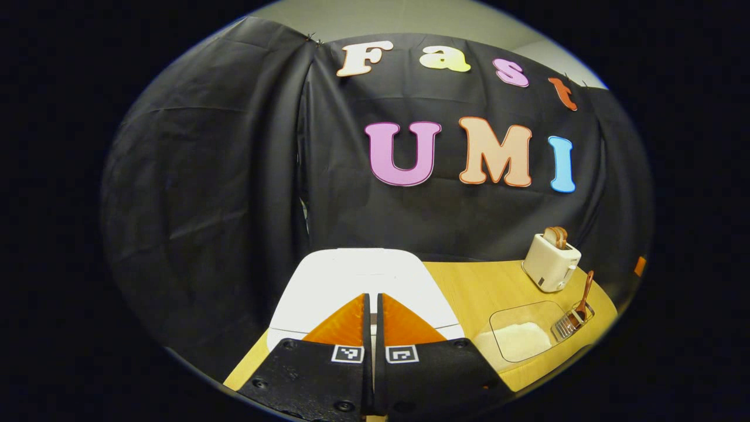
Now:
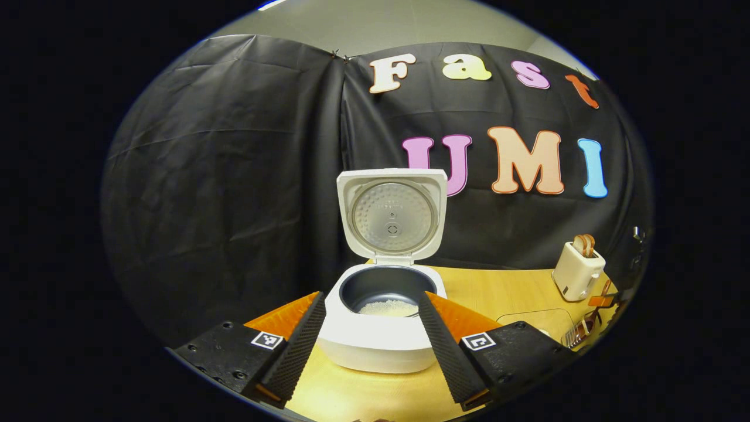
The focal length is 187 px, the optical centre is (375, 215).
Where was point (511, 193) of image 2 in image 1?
[479, 184]
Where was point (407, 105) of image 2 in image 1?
[375, 89]
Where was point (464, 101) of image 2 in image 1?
[437, 89]
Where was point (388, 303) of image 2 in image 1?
hidden
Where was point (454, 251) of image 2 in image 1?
[416, 242]
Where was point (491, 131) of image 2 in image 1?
[462, 121]
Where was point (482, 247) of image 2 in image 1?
[447, 239]
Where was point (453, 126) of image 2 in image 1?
[422, 113]
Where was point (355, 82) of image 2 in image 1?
[322, 65]
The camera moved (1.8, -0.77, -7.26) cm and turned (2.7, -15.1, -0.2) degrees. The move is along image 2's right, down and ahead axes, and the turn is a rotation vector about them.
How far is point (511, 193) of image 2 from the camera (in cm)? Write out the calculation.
Match in image 1: (479, 184)
Lens distortion: too large to triangulate
Estimated depth ≈ 56.0 cm
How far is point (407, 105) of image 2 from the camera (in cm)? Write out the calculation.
Match in image 1: (375, 89)
Lens distortion: too large to triangulate
Estimated depth ≈ 67.3 cm
